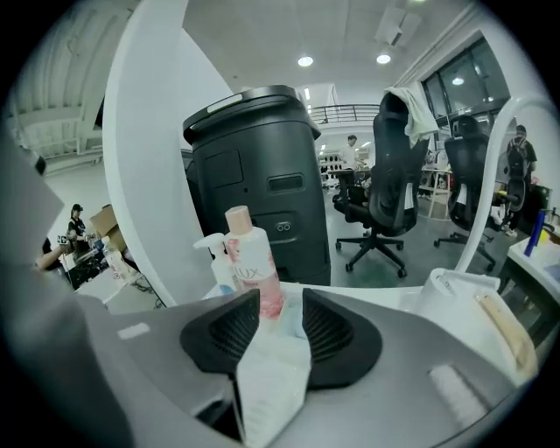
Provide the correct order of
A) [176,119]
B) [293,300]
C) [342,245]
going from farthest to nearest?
[342,245], [176,119], [293,300]

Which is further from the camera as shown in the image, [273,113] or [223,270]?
[273,113]

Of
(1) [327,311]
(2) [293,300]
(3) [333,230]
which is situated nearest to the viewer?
(1) [327,311]

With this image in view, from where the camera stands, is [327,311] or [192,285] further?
[192,285]

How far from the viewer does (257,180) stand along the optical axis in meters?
0.448

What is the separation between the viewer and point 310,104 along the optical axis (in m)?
4.304

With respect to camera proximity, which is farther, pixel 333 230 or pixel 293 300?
pixel 333 230

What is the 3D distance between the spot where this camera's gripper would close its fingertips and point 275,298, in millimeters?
123

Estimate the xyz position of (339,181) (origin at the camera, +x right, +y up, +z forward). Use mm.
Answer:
(433, 308, 881)

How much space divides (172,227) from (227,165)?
0.288 meters

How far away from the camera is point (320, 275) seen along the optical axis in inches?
22.88

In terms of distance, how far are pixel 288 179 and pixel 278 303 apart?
37.3 centimetres

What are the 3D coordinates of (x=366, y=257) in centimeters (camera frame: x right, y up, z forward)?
(74.8, -29.1, 101.0)

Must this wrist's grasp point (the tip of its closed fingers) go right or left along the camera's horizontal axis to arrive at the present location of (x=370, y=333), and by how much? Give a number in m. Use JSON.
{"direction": "right", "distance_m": 0.050}

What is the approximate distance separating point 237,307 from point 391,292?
294 mm

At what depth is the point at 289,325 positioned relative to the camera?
0.667ft

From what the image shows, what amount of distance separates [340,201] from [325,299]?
3.570 ft

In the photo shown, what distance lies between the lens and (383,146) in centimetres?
51.3

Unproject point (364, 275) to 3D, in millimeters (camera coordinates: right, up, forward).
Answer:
(632, -381, 854)

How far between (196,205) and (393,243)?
1.503 metres

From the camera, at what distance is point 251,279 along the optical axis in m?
0.184

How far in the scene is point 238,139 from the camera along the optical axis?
407 mm

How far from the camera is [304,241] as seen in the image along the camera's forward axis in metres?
0.517

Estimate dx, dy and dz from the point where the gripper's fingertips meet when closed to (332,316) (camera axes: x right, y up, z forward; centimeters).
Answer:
(3.9, -0.4, -3.7)

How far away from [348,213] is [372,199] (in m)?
0.236

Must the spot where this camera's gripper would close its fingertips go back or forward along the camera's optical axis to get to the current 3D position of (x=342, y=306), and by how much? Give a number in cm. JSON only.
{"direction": "back", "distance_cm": 3.6}

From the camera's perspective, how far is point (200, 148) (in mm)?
442
